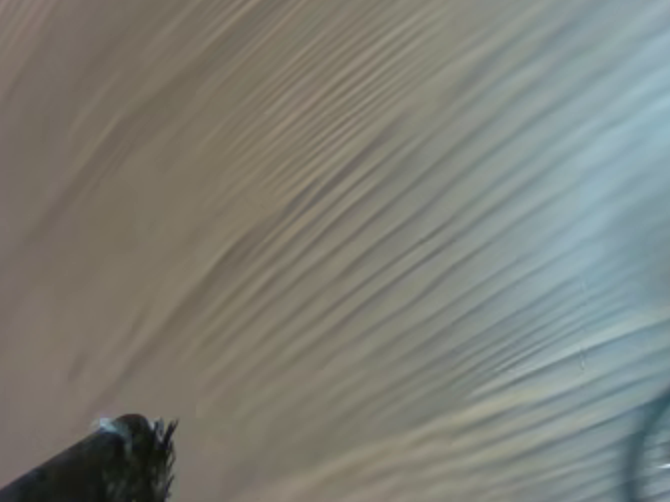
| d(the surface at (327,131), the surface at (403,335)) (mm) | 101 |
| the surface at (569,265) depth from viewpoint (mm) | 244 |
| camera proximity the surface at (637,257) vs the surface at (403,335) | surface at (637,257) |
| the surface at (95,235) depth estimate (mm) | 417 |
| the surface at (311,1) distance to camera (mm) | 304 |
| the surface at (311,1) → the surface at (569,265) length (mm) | 171 |
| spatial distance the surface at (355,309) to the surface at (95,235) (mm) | 190 |
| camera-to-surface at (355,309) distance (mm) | 308 |
